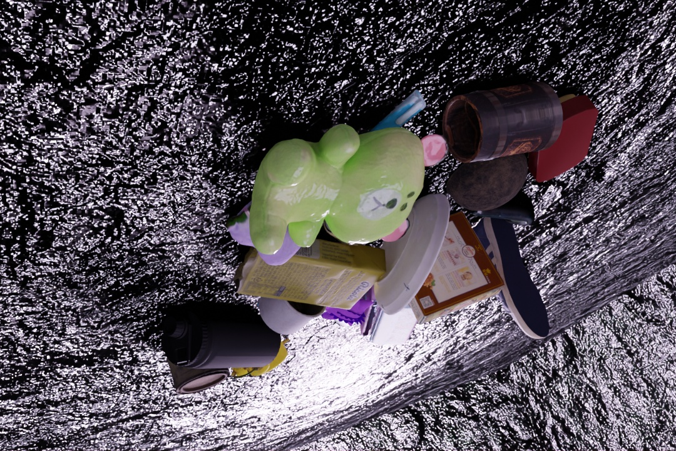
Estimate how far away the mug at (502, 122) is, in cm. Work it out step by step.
Endpoints: (442, 132), (563, 112)
True span ≈ 14.2 cm
Apparent span = √((563 - 442)² + (132 - 112)²) = 123 px
Focal length ≈ 570 px
Distance from the camera = focal length · true span / apparent span = 570 · 14.2 / 123 = 65.8 cm
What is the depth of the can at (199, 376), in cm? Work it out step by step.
Endpoints: (169, 365), (229, 374)
True span ≈ 10.0 cm
Apparent span = √((229 - 169)² + (374 - 365)²) = 61 px
Distance from the camera = focal length · true span / apparent span = 570 · 10.0 / 61 = 93.4 cm
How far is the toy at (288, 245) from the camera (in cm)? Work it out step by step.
Endpoints: (236, 215), (289, 260)
True span ≈ 8.0 cm
Apparent span = √((289 - 236)² + (260 - 215)²) = 70 px
Distance from the camera = focal length · true span / apparent span = 570 · 8.0 / 70 = 65.1 cm
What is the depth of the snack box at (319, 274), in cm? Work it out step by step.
Endpoints: (244, 258), (382, 277)
True span ≈ 18.8 cm
Apparent span = √((382 - 244)² + (277 - 258)²) = 139 px
Distance from the camera = focal length · true span / apparent span = 570 · 18.8 / 139 = 77.1 cm
